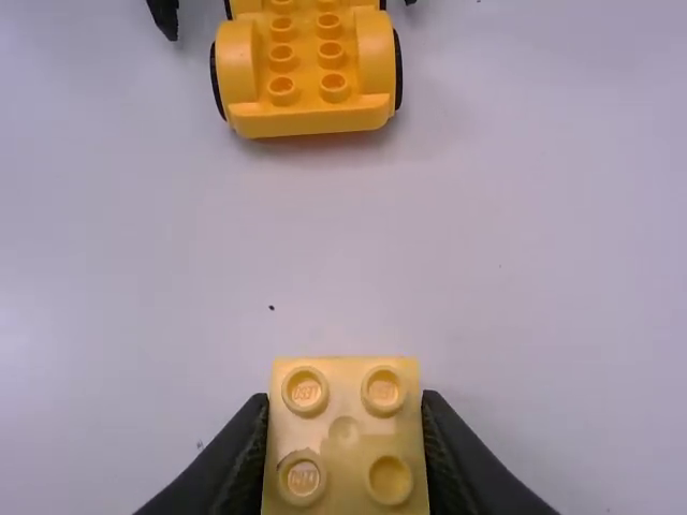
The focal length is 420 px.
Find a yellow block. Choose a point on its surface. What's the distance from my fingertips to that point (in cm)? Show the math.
Where the fingertips would meet: at (347, 416), depth ≈ 9.5 cm
Yellow block: at (345, 433), depth ≈ 8.4 cm
Ahead = object depth - fingertip depth = 8.4 - 9.5 = -1.1 cm
Right of the fingertips ≈ -0.1 cm
Down from the fingertips ≈ -0.1 cm
Distance = √(ahead² + right² + down²) = √((-1.1)² + (-0.1)² + (-0.1)²) = 1.1 cm
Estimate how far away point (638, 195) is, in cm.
13.6
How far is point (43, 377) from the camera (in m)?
0.11
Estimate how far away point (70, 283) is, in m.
0.13
